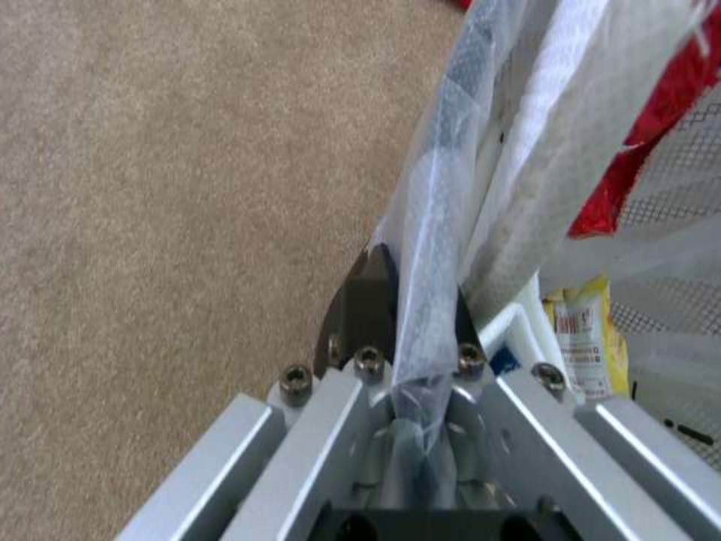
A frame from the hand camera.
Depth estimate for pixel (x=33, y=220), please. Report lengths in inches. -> That's 13 inches.
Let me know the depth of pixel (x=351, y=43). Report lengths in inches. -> Around 19 inches.
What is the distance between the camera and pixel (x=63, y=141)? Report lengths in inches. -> That's 14 inches.
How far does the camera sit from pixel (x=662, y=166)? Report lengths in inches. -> Around 7 inches.
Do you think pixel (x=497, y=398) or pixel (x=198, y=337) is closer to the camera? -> pixel (x=497, y=398)
